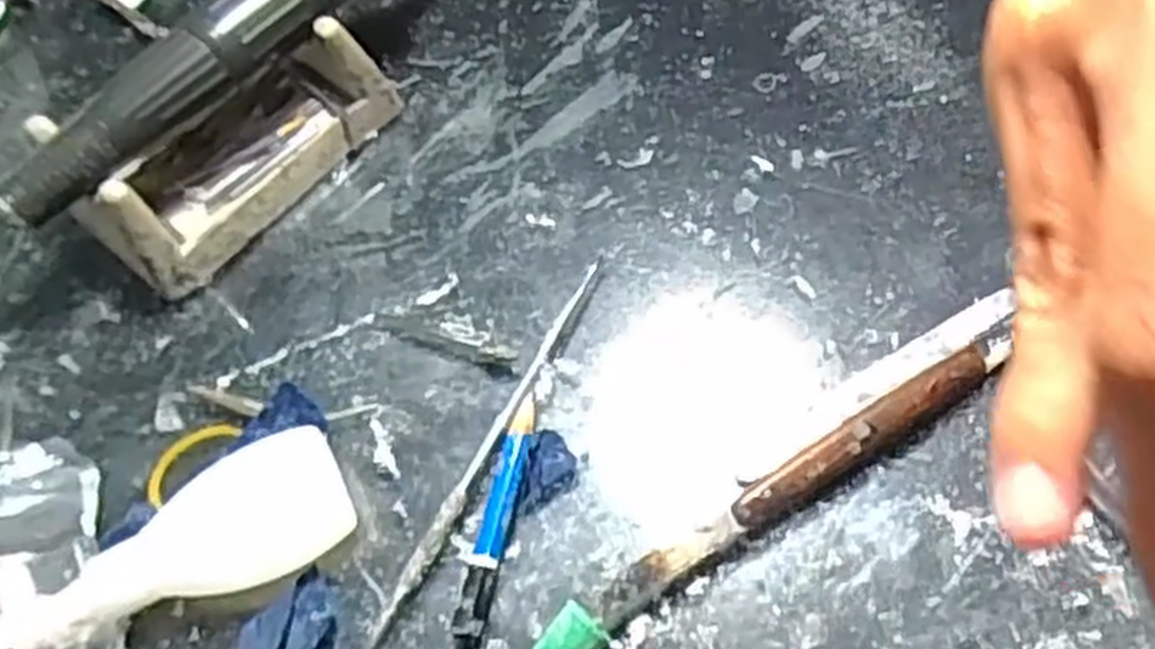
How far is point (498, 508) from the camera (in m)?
0.271
